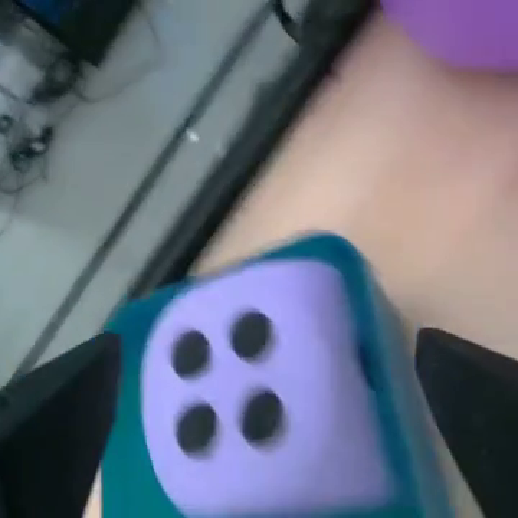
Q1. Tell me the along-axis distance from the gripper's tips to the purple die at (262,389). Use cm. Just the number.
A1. 1.8

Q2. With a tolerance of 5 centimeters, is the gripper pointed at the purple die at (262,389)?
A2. yes

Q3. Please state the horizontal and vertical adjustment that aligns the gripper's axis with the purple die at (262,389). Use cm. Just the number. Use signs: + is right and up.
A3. [0.1, -2.5]

